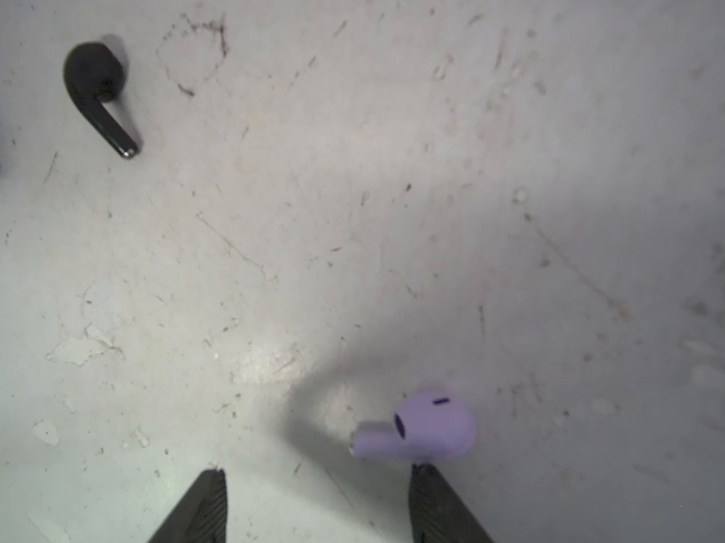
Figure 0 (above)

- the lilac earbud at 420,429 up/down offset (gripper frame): Up 17 millimetres
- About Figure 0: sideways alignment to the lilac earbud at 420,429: Right 26 millimetres
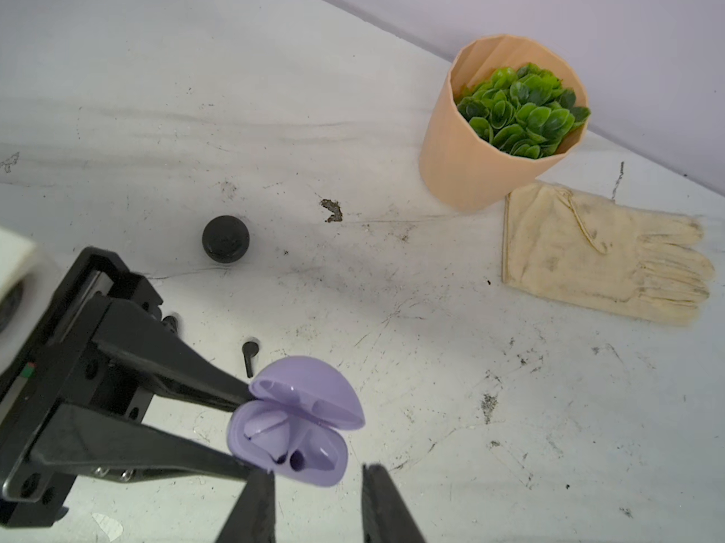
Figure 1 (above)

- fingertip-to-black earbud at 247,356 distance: 279 millimetres
